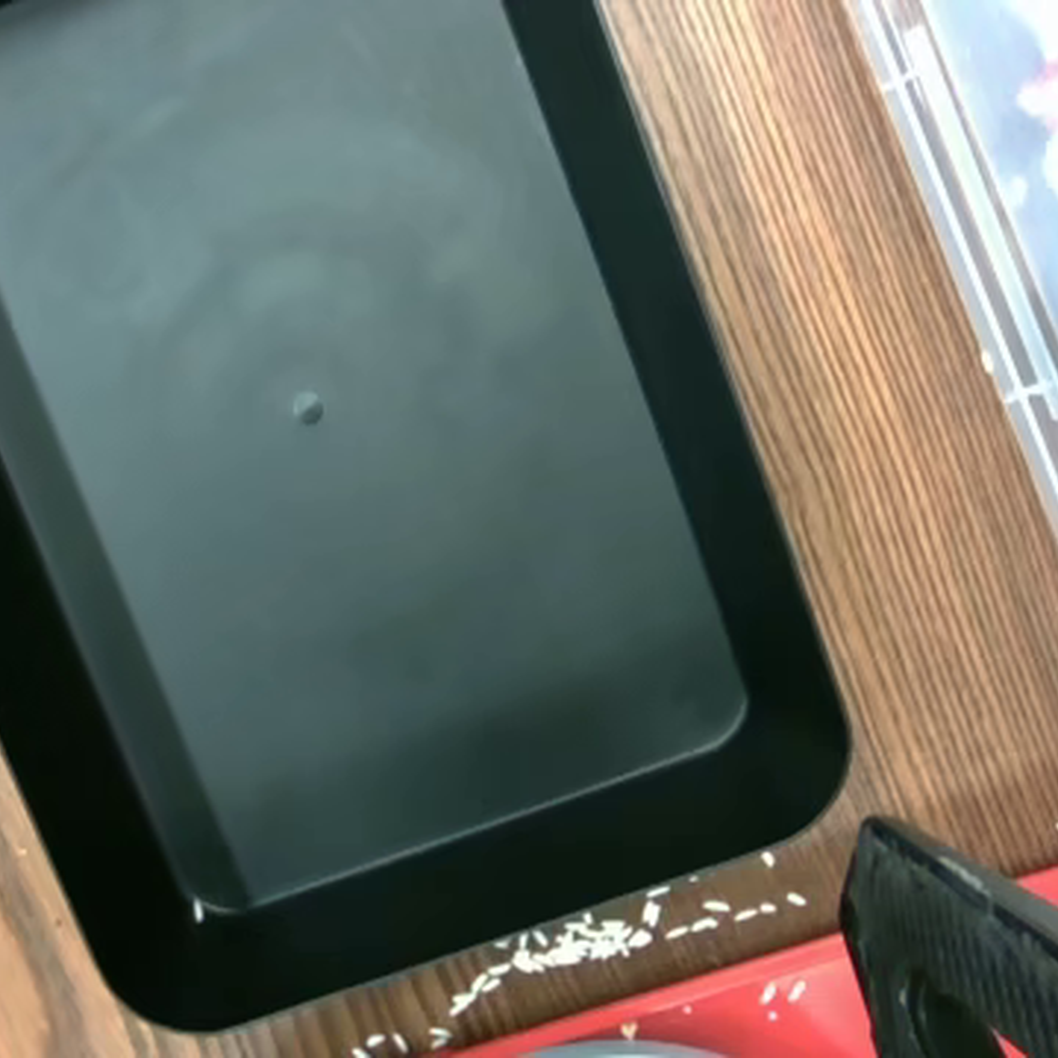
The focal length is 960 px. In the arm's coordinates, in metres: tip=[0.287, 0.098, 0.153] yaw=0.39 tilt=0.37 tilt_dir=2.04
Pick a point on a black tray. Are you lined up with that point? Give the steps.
Black tray: pixel (351, 545)
Going straight down, the gripper lands at: (406, 603)
Gap right in the image ≈ -0.015 m
Gap up in the image ≈ 0.016 m
Image right, in the arm's axes = (cos(yaw), sin(yaw)) = (cos(0.39), sin(0.39)) = (0.925, 0.380)
Image up, in the arm's axes = (-sin(yaw), cos(yaw)) = (-0.380, 0.925)
Move = gap right × image right + gap up × image up = -0.015 × (0.925, 0.380) + 0.016 × (-0.380, 0.925) = (-0.020, 0.009) m
New position = tip + move = (0.287, 0.098) + (-0.020, 0.009) = (0.267, 0.107) m
Length of the move = √((-0.020)² + 0.009²) = 0.022 m
Lined up (within 0.02 m)? 0.022 ≥ 0.02, so no
